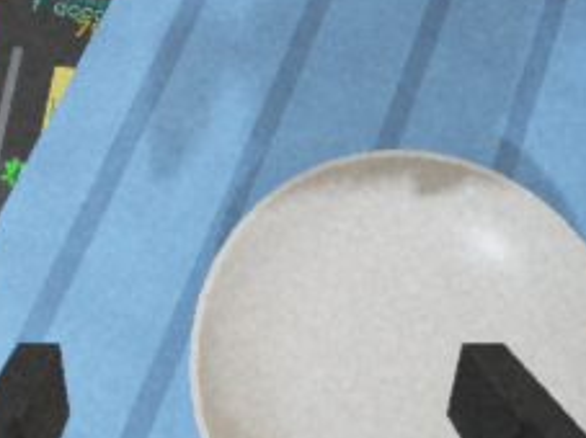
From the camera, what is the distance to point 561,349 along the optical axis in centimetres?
25.2

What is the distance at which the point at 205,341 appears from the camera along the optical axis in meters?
0.21

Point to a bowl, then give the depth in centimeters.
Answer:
[373, 361], 24.7 centimeters

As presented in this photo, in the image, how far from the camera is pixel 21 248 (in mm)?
233

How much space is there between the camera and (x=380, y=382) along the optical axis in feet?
0.80
